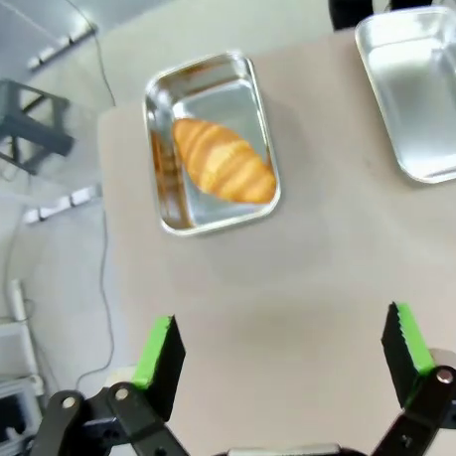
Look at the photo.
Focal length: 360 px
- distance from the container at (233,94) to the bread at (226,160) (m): 0.10
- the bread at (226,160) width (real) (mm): 67
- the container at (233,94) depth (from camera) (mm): 397
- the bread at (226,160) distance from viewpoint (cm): 35
